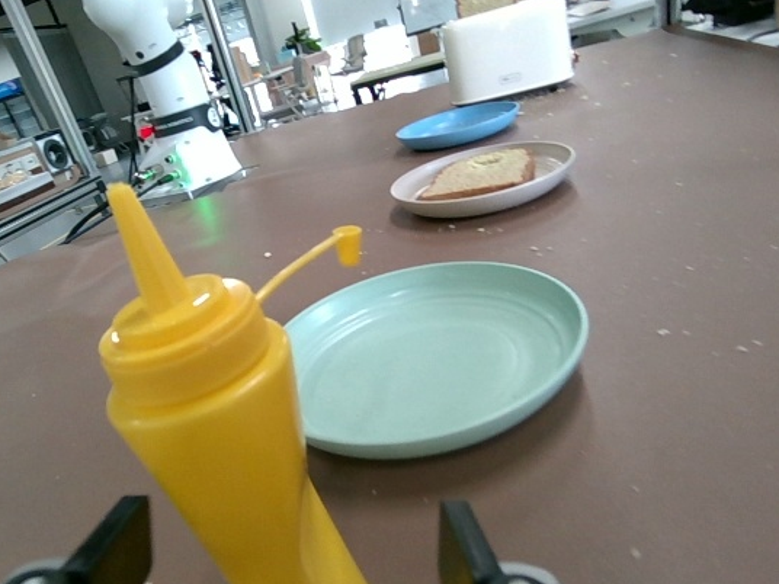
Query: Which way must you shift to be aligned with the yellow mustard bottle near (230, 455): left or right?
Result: Left.
